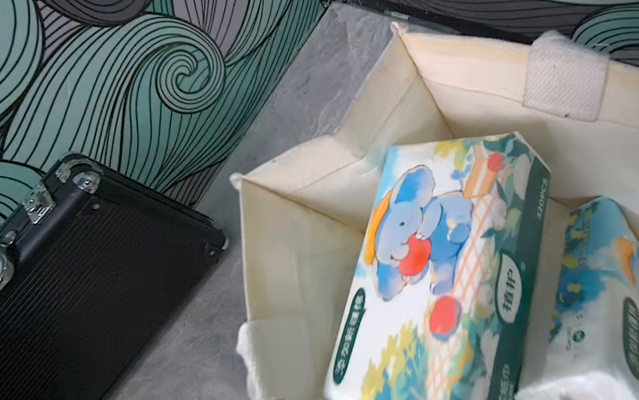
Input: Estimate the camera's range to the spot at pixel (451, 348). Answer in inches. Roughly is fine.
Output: 7
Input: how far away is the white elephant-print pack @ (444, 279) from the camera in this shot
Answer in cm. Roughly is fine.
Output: 19
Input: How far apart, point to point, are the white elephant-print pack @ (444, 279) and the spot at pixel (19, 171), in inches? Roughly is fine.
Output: 24
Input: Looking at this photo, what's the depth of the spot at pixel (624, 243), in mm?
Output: 205
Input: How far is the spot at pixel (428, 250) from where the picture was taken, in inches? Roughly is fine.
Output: 8
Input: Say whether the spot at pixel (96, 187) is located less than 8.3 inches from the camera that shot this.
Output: No
